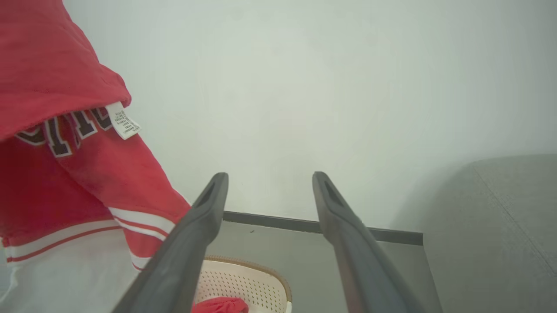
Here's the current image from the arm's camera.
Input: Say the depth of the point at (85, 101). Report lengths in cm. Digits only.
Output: 14.0
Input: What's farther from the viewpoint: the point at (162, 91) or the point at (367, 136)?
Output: point at (162, 91)
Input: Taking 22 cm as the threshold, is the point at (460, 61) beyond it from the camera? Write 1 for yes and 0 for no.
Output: 1
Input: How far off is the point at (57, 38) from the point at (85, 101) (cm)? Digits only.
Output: 4.6
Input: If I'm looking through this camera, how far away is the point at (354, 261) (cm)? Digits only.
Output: 6.5
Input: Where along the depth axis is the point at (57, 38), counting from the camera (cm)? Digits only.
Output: 13.1
